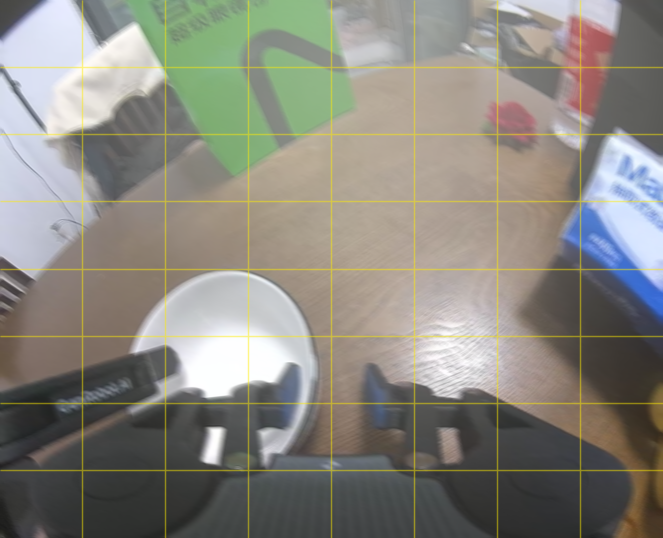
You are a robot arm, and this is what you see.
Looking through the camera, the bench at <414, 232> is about 0.22 m away.
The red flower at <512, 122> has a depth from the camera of 0.23 m.
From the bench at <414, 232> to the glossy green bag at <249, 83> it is 0.21 m.
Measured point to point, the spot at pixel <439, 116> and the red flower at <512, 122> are 0.09 m apart.
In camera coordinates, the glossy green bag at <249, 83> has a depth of 0.24 m.
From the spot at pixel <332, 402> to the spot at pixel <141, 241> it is 0.27 m.
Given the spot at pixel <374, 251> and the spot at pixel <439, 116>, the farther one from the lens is the spot at pixel <439, 116>.
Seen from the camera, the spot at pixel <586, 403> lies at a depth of 0.14 m.
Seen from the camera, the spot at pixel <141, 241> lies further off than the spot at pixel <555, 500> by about 0.26 m.
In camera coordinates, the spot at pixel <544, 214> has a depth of 0.21 m.
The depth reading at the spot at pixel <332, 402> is 0.18 m.
